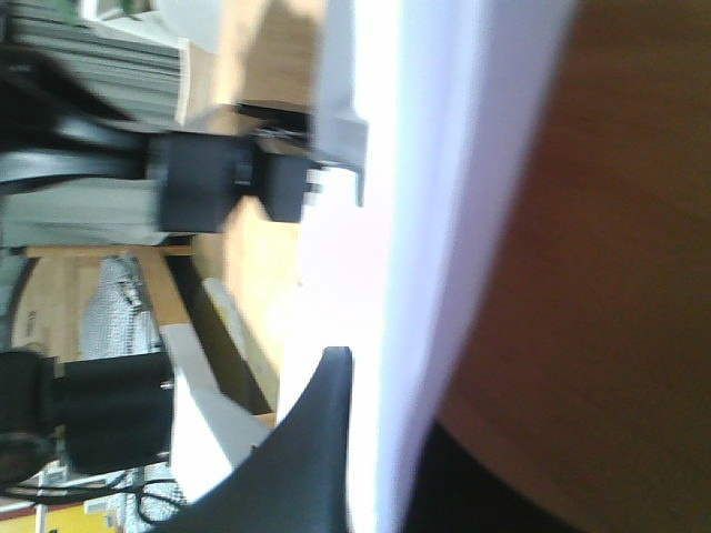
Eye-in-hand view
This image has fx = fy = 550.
Estimate how far from the lens the spot at (149, 146) is.
about 6.9 inches
I'm trying to figure out if the spot at (91, 446) or the spot at (681, 378) is closer to the camera. Which?
the spot at (681, 378)
Estimate how far from the lens the spot at (658, 120) is.
about 4.7 inches
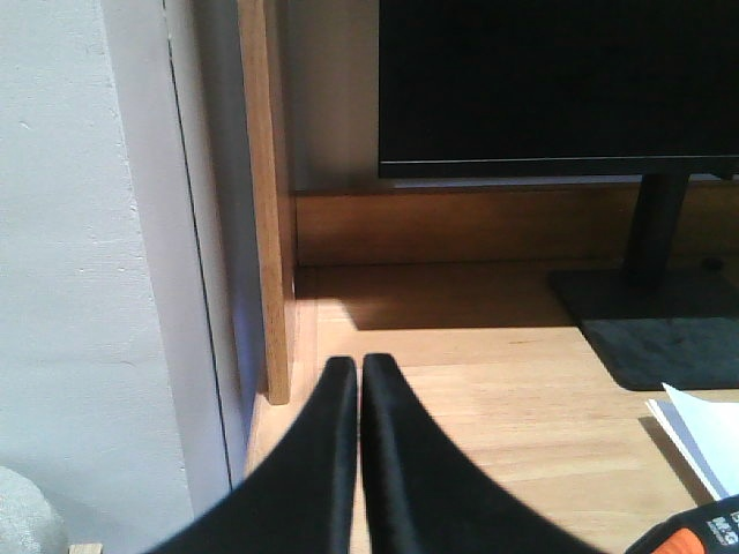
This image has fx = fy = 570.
Estimate how far from the lens the spot at (692, 481) is.
about 14.0 inches
I'm trying to figure out if the spot at (274, 356) or the spot at (422, 321) is closer to the camera. Which?
the spot at (274, 356)
Estimate how far from the lens the spot at (680, 372) is.
about 17.6 inches
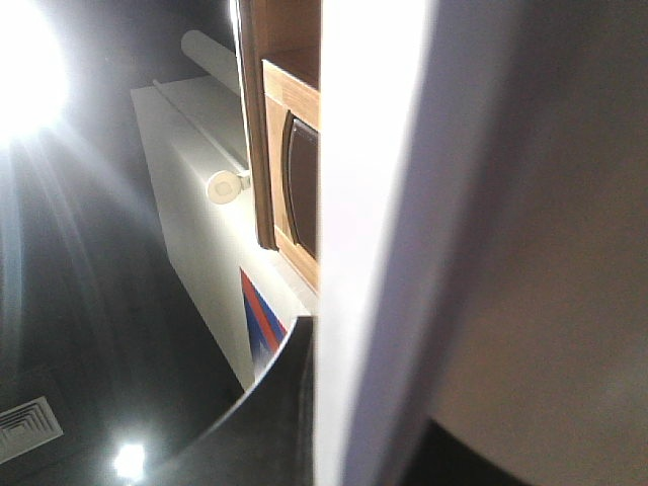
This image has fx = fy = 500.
Estimate how far from the lens the spot at (288, 167) is.
about 35.3 inches
I'm trying to figure out if the spot at (474, 231) or the spot at (258, 131) is closer to the camera. Which?
the spot at (474, 231)
Estimate how far from the lens the spot at (358, 314) is.
about 4.4 inches
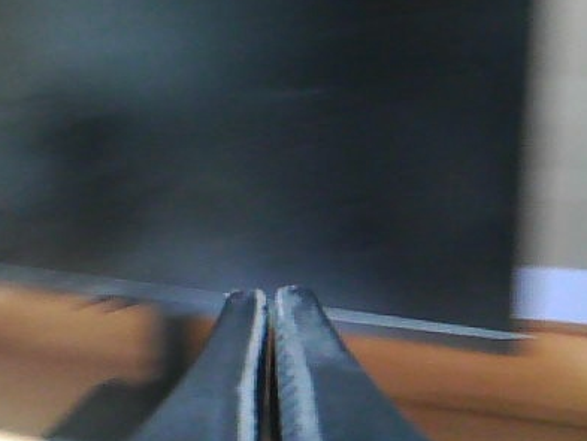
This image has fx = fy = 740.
Estimate how far from the lens the spot at (393, 313) is.
about 18.0 inches
I'm trying to figure out if the spot at (501, 426) or the spot at (436, 299) is closer to the camera. Which?
the spot at (436, 299)
Estimate how far from the lens the spot at (30, 245) is.
about 20.2 inches
